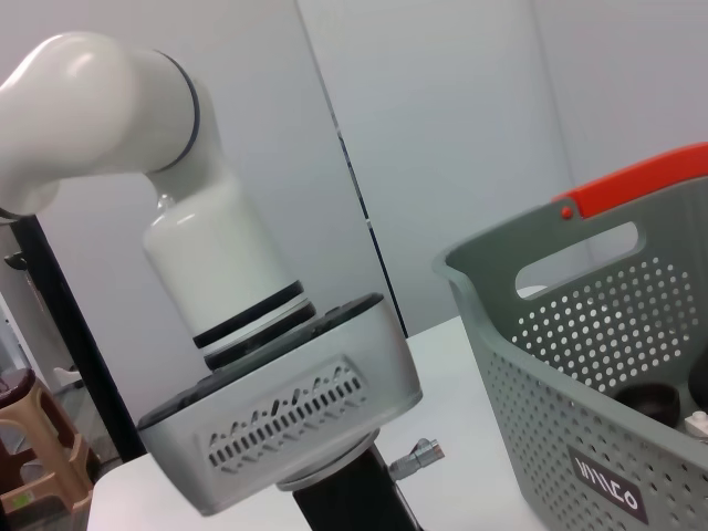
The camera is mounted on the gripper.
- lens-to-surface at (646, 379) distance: 0.538 m
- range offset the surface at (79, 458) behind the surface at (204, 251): 1.818 m
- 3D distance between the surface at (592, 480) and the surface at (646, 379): 0.226 m
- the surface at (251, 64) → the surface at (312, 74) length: 0.074 m
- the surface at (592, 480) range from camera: 0.341 m
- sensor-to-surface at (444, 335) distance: 0.805 m
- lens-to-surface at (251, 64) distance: 0.817 m
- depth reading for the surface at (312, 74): 0.832 m
